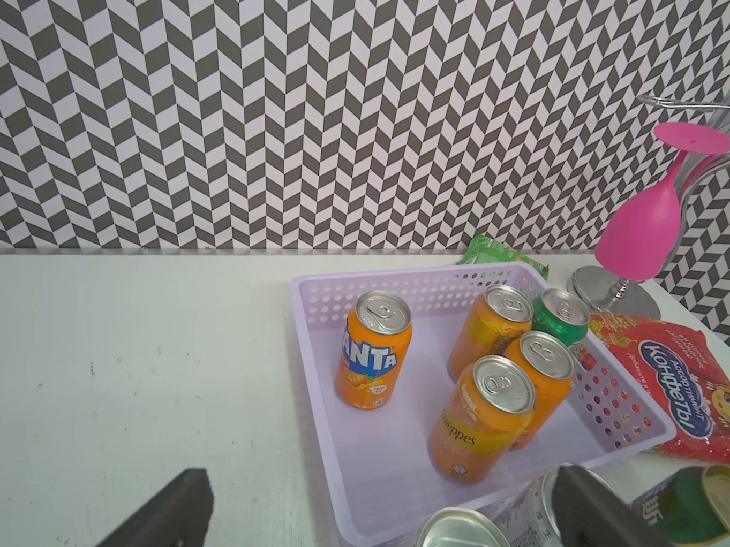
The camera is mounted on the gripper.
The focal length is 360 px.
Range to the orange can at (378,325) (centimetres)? about 32.8 centimetres
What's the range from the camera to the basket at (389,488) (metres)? about 0.342 metres
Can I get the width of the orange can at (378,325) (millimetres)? about 60 millimetres
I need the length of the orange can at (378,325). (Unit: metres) about 0.120 metres
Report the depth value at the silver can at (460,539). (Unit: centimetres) about 19.8 centimetres
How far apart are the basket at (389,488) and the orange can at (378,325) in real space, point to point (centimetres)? about 14.7 centimetres
